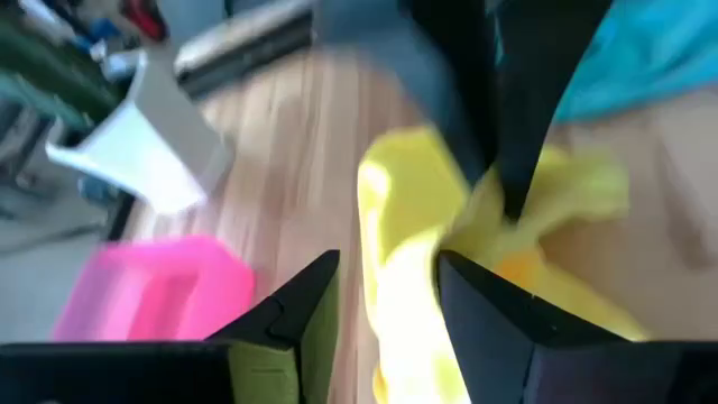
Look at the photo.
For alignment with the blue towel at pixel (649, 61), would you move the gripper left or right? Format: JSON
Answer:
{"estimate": "right"}
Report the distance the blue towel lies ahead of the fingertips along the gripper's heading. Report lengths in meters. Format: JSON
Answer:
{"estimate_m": 0.186}
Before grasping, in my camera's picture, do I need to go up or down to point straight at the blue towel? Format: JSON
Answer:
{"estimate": "up"}
